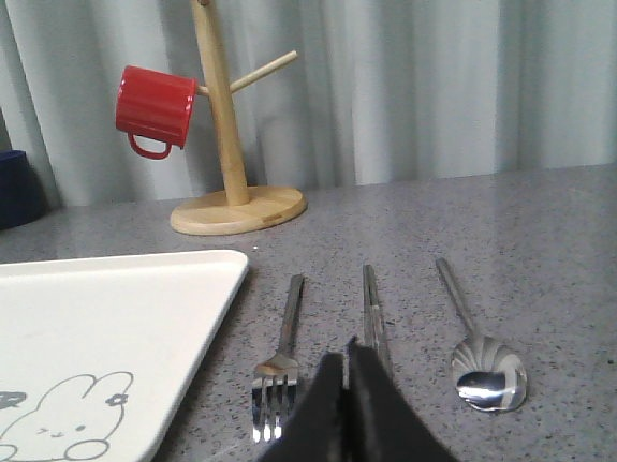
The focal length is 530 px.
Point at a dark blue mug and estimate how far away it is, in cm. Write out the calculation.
Pixel: (23, 195)
Edge pixels: (24, 151), (24, 223)
Span in pixels = 223 - 151 = 72 px
Real span: about 8.5 cm
Distance = focal length * real span / span in pixels = 530 * 8.5 / 72 = 62.6 cm
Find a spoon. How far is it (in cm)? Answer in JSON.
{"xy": [489, 375], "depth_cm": 27.1}
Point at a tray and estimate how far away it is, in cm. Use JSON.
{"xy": [105, 338], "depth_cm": 35.3}
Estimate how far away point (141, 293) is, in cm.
41.3
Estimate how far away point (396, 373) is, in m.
0.290
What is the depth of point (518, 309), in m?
0.342
